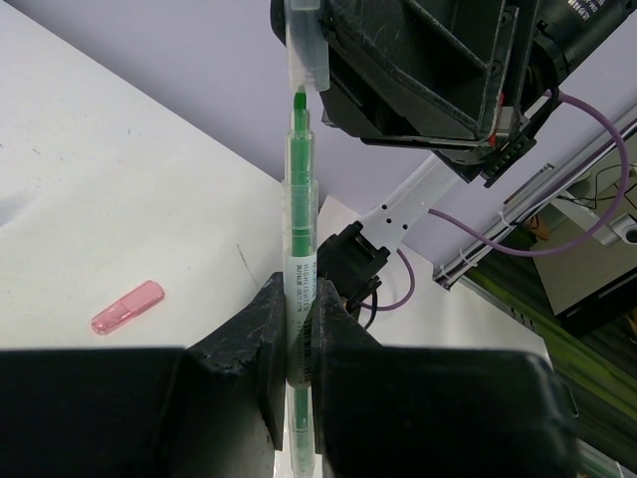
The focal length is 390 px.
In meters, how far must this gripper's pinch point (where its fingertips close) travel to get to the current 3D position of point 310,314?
0.034

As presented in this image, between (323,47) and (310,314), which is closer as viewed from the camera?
(323,47)

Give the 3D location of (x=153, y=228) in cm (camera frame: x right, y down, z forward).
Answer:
(-22.2, -1.9, 52.4)

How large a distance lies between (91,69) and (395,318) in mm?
690

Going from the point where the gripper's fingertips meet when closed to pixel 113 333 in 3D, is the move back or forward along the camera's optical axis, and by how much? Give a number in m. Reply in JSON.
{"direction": "forward", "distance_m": 0.256}

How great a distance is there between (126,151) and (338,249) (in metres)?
0.367

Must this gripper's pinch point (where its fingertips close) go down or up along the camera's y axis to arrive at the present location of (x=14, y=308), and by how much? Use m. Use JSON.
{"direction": "down", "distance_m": 0.047}

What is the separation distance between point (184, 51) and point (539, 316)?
3.182 metres

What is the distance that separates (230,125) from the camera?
760mm

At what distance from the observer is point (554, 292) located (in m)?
3.351

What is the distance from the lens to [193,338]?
0.448m

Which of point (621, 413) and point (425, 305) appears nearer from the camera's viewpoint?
point (425, 305)

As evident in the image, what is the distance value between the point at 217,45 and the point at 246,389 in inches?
29.07

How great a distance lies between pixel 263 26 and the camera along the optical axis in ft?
2.128

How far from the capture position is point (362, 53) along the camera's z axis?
0.096 m

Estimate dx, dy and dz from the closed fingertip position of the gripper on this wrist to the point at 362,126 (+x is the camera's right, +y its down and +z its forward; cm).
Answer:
(2.3, -6.0, -0.4)

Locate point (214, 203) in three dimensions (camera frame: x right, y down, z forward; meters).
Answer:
(-0.165, -0.061, 0.618)

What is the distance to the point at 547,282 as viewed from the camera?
11.432ft

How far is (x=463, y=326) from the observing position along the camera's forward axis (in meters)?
0.761

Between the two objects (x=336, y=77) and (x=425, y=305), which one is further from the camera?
(x=425, y=305)

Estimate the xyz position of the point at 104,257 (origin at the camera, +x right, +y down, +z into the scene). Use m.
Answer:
(-0.252, 0.017, 0.456)

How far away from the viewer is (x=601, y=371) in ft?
9.597

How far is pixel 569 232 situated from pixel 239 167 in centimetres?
355.8

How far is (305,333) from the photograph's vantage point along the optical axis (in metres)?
0.117

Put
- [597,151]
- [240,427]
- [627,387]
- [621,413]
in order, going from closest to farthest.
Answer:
1. [240,427]
2. [597,151]
3. [621,413]
4. [627,387]

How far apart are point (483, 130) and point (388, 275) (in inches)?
24.21

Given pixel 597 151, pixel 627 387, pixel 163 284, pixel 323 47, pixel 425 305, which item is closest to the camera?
pixel 323 47
